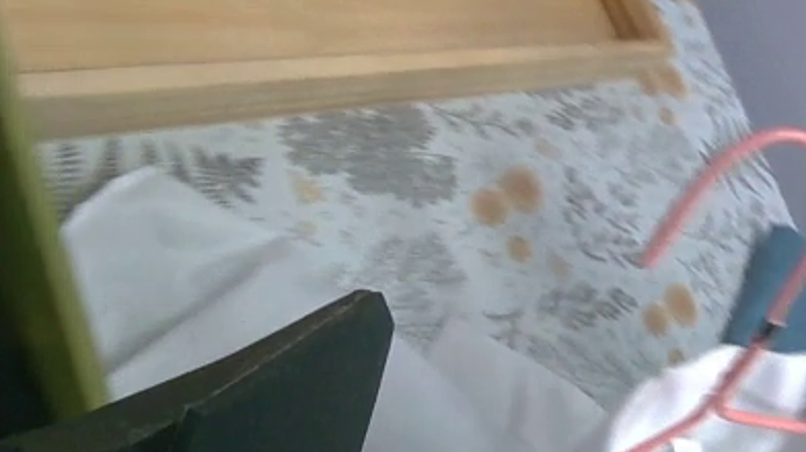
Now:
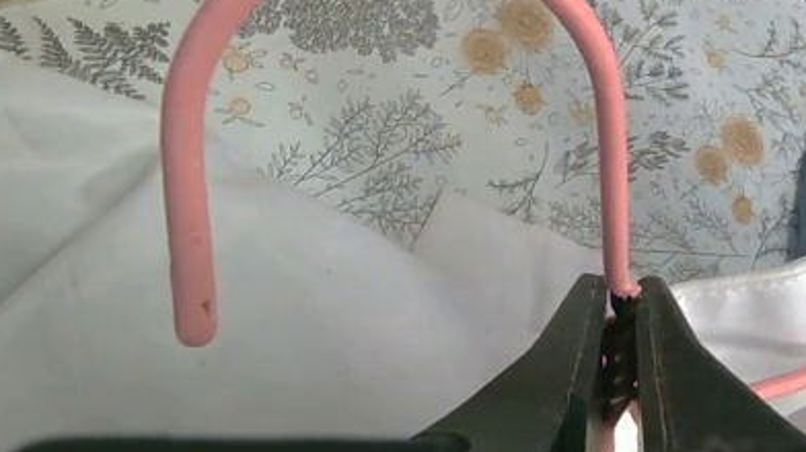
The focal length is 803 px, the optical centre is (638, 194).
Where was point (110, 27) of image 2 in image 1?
[219, 156]
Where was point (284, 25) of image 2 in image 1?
[344, 170]
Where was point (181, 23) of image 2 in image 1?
[271, 159]
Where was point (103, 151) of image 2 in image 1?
[210, 250]
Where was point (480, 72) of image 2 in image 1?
[483, 224]
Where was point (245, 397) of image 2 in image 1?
out of view
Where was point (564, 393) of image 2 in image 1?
on the gripper
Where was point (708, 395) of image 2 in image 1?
on the gripper
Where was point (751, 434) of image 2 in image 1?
on the gripper
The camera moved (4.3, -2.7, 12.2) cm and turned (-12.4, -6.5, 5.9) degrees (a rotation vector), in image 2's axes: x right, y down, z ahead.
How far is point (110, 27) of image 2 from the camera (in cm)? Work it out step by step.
Match in image 1: (219, 156)
Lens distortion: too large to triangulate
Depth ≈ 37.2 cm
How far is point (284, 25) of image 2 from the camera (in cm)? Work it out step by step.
Match in image 1: (344, 170)
Lens distortion: small
Without the rotation = (344, 170) rotated by (12.4, 6.5, -5.9) degrees = (428, 22)
Shift in x = 428 − 284 = 144 px
Pixels from centre = 428 − 638 = -210 px
Depth = (focal length × move right − pixels from centre × move ahead) ÷ shift = (803 × 4.3 − (-210) × 12.2) ÷ 144 = (3452.9 − (-2562)) ÷ 144 = 6014.9 ÷ 144 = 41.8 cm
